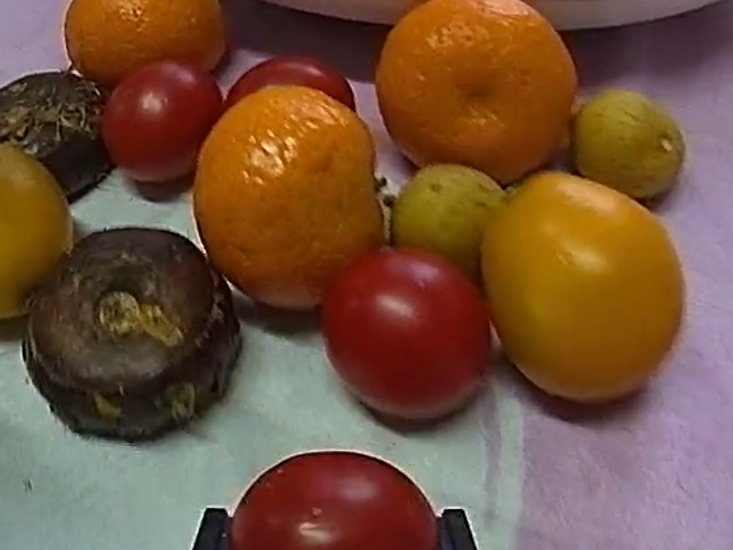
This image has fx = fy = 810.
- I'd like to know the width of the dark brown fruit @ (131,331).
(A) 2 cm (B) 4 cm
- B
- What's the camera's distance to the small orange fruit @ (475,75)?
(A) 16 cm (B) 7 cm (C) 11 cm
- A
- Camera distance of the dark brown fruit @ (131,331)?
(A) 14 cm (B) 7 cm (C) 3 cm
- A
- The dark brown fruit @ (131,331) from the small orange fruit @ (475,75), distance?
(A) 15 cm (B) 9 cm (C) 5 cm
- B
